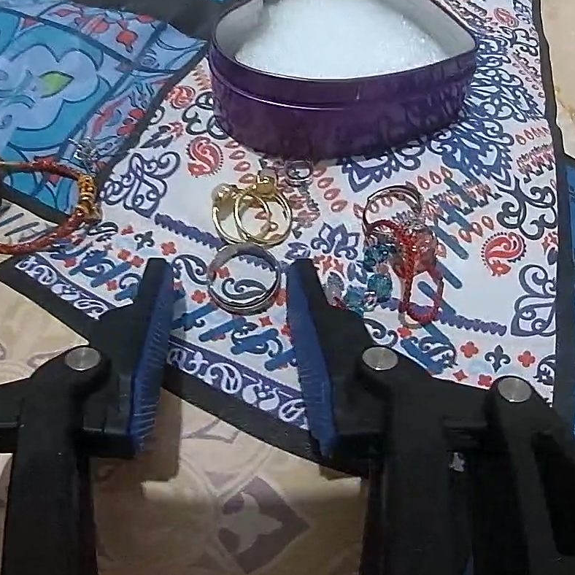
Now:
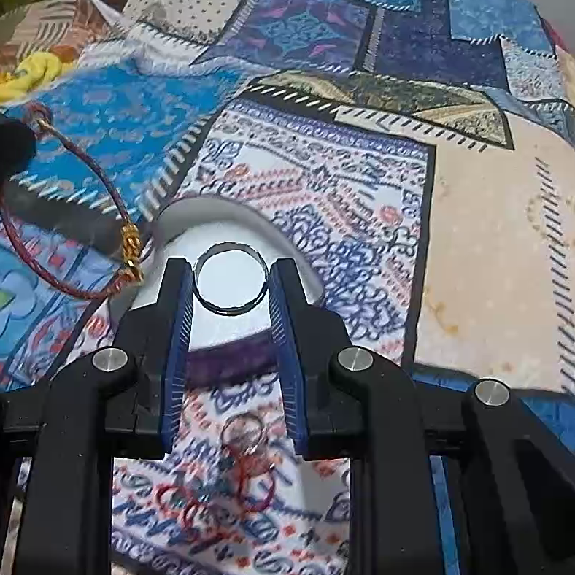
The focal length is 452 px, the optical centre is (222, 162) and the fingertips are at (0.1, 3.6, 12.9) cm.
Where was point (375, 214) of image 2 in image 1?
[489, 14]
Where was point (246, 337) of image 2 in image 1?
[392, 81]
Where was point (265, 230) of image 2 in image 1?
out of view
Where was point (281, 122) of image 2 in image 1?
out of view
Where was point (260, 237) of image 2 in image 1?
[380, 2]
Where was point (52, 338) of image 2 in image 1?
[120, 120]
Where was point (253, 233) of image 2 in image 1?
out of view
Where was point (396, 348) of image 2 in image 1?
[544, 135]
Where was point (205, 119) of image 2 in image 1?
out of view
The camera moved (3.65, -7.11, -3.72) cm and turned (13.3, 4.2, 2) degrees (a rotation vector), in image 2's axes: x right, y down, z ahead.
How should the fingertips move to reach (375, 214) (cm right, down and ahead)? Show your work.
In image 1: (489, 14)
Lens distortion: too large to triangulate
Estimated depth: about 28.2 cm
Right of the camera: about 10.0 cm
Down from the camera: about 3.4 cm
From the fingertips = (right, down, depth) - fingertips = (10.0, 3.4, 28.2) - (0.1, 3.6, 12.9) = (9.9, -0.2, 15.3) cm
Would closing now pinch that exact spot? no
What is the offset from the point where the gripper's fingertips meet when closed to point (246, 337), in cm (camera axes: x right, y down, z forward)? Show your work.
In image 1: (392, 81)
Lens distortion: too large to triangulate
Estimated depth: about 18.1 cm
Right of the camera: about 1.0 cm
Down from the camera: about 7.4 cm
From the fingertips = (right, down, depth) - fingertips = (1.0, 7.4, 18.1) - (0.1, 3.6, 12.9) = (0.9, 3.8, 5.2) cm
Would closing now pinch that exact spot? no
